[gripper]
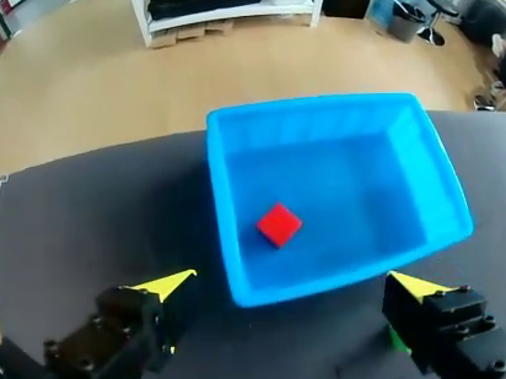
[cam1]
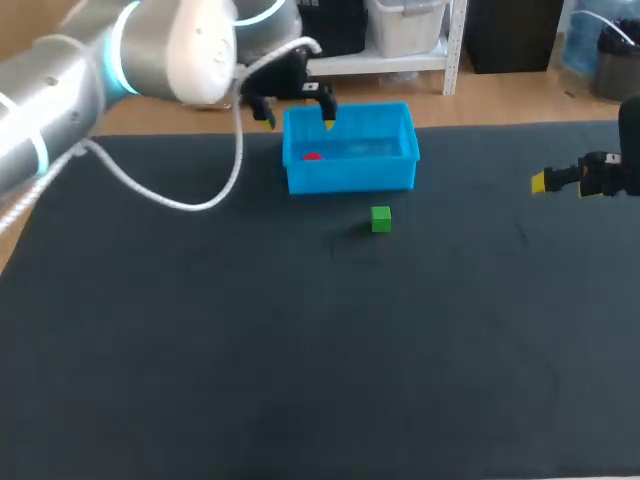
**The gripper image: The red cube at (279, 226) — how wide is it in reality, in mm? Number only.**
32

